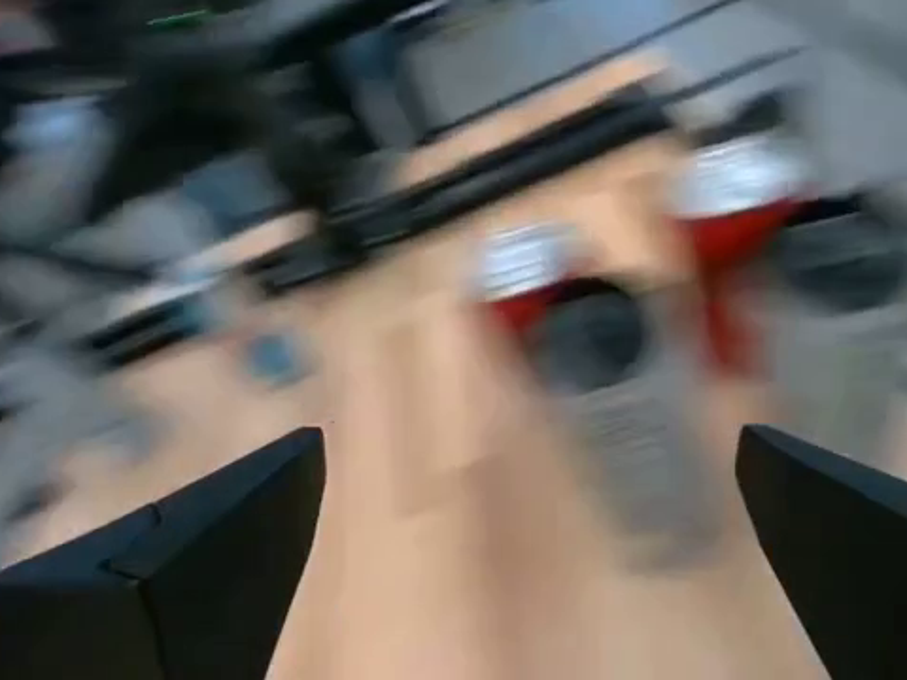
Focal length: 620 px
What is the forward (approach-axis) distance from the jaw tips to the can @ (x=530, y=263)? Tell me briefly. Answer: Approximately 20.2 cm.
